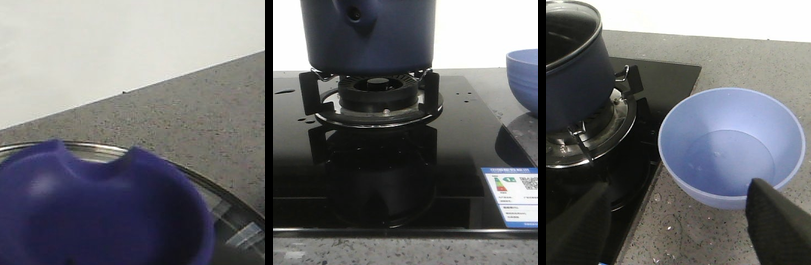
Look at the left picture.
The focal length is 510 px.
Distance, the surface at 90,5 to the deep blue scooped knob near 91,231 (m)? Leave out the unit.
0.345
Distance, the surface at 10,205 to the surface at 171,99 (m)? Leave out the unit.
0.428
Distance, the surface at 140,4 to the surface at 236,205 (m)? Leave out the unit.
0.315
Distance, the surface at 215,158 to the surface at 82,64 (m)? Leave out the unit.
0.152
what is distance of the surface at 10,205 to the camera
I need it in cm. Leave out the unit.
13.1
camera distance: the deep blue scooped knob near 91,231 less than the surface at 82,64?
Yes.
